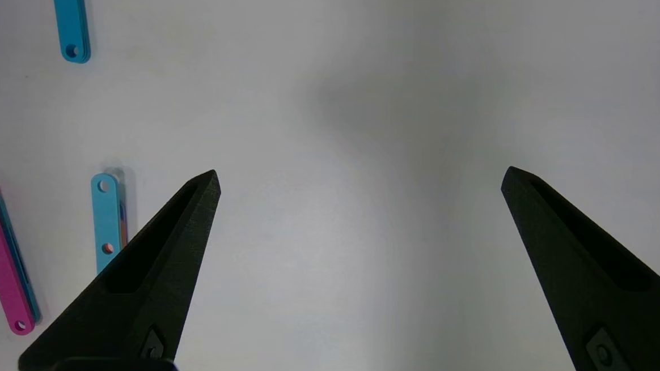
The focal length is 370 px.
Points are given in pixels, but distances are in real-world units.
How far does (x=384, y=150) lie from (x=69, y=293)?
0.289m

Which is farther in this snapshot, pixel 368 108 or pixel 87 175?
pixel 87 175

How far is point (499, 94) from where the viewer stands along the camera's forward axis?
0.266 meters

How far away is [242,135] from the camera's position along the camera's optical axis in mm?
283

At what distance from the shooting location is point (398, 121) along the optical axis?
0.897 ft

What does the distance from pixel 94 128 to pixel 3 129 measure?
77mm

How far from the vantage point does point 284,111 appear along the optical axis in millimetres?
278

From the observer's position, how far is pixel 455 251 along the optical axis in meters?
0.280

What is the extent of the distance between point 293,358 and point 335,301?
61 millimetres

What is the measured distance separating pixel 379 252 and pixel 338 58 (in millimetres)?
149

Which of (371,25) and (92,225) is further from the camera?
(92,225)

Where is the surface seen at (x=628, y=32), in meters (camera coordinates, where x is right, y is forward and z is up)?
(0.207, 0.256, 0.106)

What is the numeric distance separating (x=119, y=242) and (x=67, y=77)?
0.133 metres

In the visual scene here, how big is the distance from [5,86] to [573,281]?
0.387 m

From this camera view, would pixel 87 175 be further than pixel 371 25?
Yes

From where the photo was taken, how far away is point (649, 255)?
0.269m

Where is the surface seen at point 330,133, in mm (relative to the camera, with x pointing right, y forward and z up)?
(0, 278, 39)

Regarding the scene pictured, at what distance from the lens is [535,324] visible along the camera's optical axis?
281 millimetres

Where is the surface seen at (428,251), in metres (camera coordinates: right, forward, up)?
(0.076, 0.281, -0.051)

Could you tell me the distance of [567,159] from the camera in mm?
267

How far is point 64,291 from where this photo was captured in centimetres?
31.0
